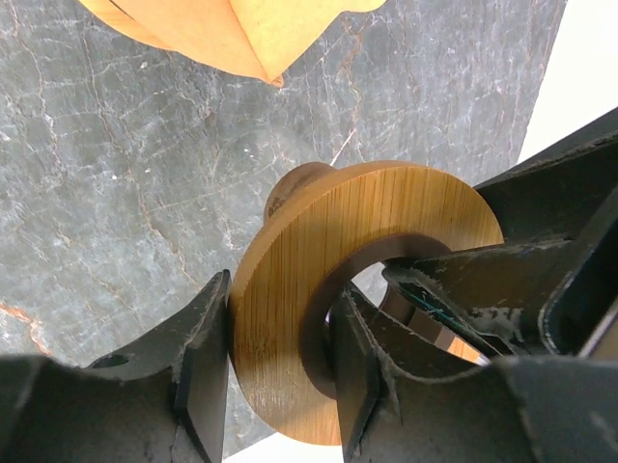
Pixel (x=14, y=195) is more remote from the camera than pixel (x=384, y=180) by 14.0cm.
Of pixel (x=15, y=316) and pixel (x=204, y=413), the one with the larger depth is pixel (x=15, y=316).
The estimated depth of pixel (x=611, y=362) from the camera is 3.5cm.
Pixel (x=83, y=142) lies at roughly 26.9cm from the camera.
